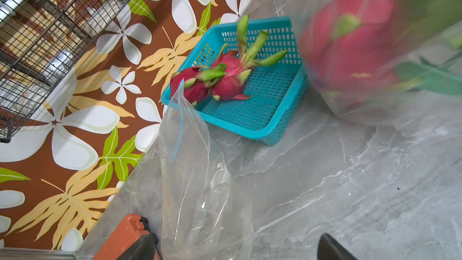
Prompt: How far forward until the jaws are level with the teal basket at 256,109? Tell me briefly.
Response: Close to 14.6 in.

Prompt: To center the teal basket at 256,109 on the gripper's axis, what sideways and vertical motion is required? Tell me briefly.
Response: Shift 2.2 in to the right and 1.7 in down.

